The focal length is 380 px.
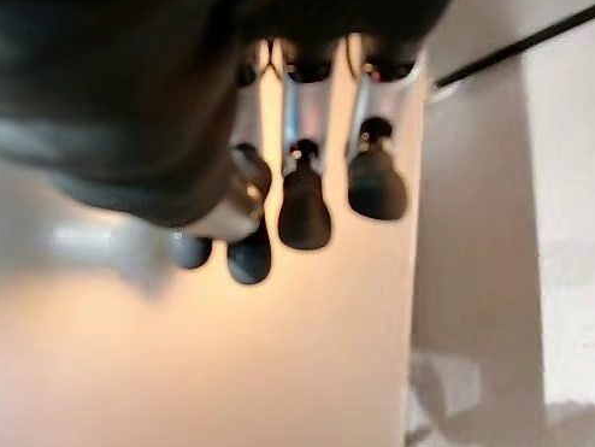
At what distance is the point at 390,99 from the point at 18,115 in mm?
126

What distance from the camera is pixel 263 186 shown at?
14.7 cm

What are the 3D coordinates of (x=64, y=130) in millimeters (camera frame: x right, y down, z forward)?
(-30, -12, 47)

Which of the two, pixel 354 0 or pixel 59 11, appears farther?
pixel 354 0

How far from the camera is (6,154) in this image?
50 mm

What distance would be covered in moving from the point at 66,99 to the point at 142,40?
0.038 feet

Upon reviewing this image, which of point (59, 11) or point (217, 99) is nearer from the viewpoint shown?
point (59, 11)

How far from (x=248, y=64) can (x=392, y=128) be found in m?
0.062

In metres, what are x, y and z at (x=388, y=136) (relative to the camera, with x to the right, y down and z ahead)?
(0.035, -0.034, 0.160)

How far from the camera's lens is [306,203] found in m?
0.153

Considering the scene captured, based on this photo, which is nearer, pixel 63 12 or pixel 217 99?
pixel 63 12

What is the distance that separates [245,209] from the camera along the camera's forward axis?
0.313 feet

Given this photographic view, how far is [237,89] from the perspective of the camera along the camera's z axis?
0.068m

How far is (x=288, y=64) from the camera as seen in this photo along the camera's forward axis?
12.8 centimetres

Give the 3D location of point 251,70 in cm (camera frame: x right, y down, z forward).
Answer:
(-1.6, -5.1, 13.0)

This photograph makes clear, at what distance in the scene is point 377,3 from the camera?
2.80 inches

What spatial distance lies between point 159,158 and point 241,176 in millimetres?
33

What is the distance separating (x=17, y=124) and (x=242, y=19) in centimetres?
3.4

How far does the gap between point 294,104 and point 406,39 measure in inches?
2.31

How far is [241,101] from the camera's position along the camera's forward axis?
0.417ft

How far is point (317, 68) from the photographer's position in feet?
0.421
